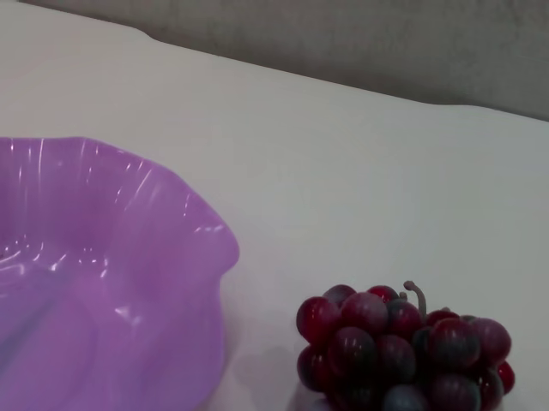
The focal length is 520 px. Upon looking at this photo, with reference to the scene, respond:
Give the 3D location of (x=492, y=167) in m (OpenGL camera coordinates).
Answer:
(0.178, 0.033, -0.439)

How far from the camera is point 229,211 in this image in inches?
13.91

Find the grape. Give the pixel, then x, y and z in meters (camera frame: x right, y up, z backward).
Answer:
[403,354], at (0.047, -0.057, -0.199)

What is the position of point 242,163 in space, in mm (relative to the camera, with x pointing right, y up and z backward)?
(-30, 34, -408)

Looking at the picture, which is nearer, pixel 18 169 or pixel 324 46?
pixel 18 169

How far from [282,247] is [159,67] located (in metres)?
0.321

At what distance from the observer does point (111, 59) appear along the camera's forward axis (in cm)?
56.6

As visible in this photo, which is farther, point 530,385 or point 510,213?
point 510,213

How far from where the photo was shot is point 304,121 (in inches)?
18.98

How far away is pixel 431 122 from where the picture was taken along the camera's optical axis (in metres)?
0.500

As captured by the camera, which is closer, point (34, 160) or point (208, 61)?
point (34, 160)

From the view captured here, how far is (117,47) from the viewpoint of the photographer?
23.52 inches

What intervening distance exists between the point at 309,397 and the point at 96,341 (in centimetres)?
10.4

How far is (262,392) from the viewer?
0.778 feet

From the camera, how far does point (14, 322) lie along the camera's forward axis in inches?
10.07

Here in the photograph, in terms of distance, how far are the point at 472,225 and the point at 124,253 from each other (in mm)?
234

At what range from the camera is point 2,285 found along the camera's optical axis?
27.4 cm

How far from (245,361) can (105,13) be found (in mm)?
578
